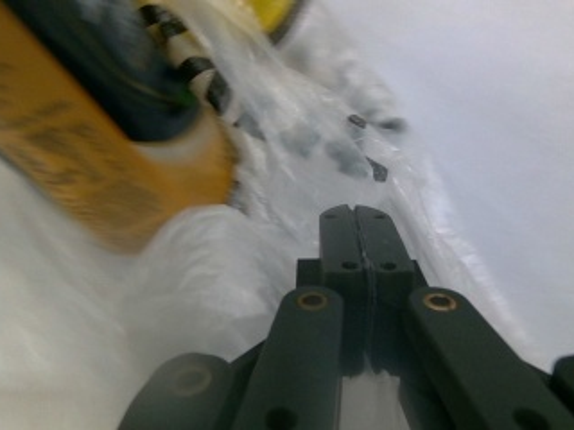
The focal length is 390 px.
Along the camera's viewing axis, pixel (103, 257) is 133 mm out.
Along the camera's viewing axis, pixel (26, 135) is 87 mm out.
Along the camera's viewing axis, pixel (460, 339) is 58 mm out.
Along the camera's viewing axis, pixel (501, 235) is 121 mm out.
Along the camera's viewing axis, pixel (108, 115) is 92 mm out.
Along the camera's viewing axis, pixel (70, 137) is 92 mm out.
